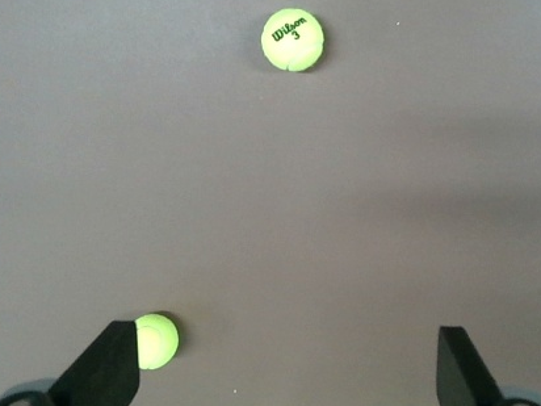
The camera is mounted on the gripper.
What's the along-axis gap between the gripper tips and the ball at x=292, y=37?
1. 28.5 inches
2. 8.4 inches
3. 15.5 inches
3
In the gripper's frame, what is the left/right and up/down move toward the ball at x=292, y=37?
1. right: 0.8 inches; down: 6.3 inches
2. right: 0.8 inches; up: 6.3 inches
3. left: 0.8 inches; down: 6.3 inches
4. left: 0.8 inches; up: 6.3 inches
4
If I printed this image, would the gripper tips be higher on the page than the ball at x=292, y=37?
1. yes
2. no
2
